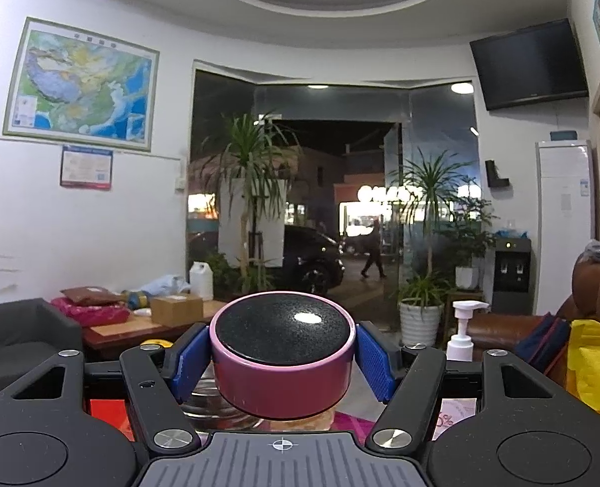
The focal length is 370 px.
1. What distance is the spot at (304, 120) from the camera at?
It's about 4178 millimeters away.
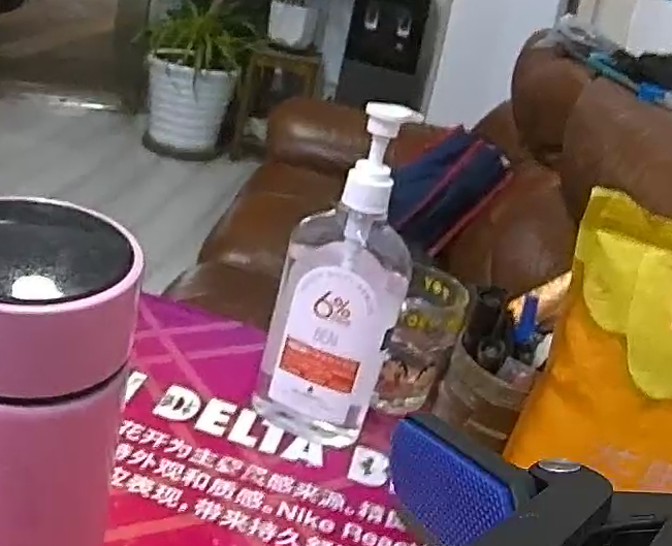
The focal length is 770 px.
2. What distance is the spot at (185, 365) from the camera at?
It's about 547 millimeters away.
